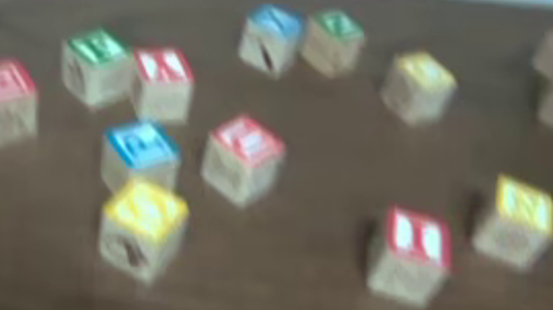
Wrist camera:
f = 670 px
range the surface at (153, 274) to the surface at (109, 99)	13.4 cm
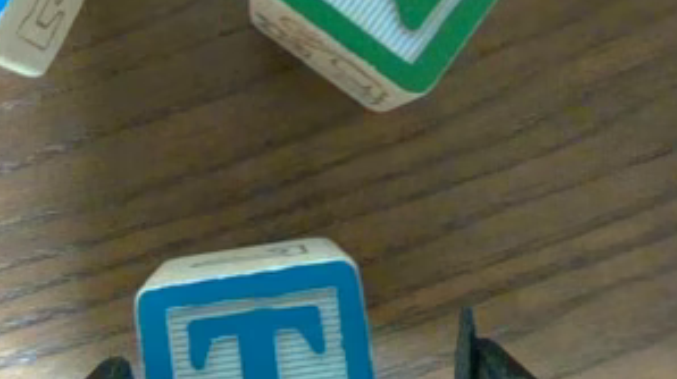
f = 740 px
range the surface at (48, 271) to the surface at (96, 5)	4.6 cm
